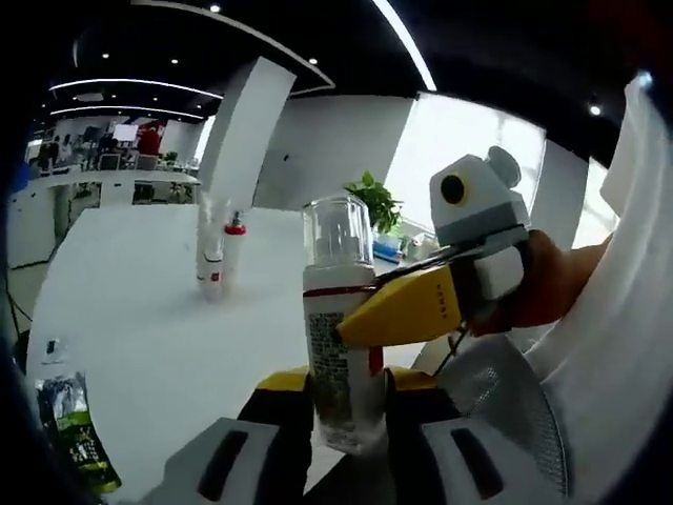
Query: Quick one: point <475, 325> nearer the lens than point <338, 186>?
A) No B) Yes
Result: B
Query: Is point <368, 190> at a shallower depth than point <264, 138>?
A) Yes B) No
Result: A
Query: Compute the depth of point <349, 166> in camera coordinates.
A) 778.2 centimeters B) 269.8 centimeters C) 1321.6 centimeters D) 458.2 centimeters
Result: B
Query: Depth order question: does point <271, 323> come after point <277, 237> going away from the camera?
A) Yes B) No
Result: B
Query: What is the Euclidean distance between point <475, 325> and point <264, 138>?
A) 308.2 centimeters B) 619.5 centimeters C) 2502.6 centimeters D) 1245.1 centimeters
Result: A
